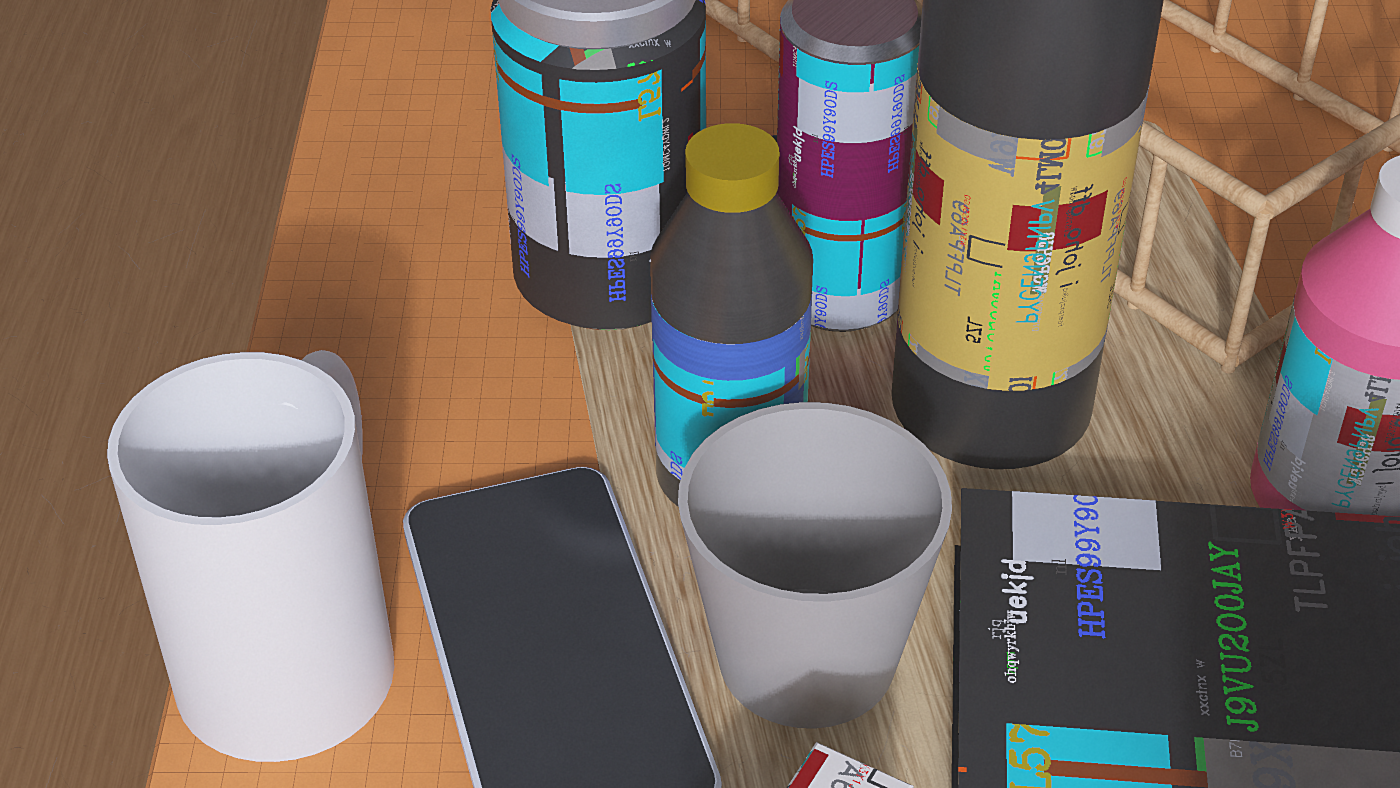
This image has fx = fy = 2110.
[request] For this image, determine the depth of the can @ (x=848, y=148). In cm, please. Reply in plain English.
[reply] In this image, the depth of the can @ (x=848, y=148) is roughly 76.1 cm.
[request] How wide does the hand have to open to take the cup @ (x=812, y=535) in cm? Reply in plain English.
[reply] In reality, the cup @ (x=812, y=535) is 7.9 cm wide.
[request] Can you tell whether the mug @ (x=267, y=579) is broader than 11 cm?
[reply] no
